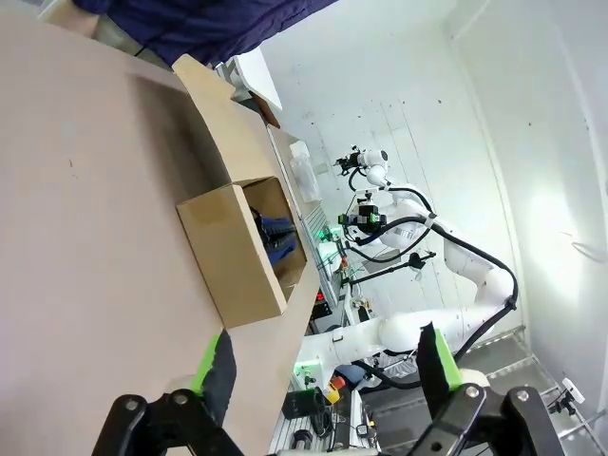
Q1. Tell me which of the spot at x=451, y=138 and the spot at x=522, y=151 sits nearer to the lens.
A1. spot at x=522, y=151

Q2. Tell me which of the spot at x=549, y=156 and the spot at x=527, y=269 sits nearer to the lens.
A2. spot at x=549, y=156

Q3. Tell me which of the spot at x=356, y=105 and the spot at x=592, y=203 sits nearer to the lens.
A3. spot at x=592, y=203

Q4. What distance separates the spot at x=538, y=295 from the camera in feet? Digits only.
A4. 9.6

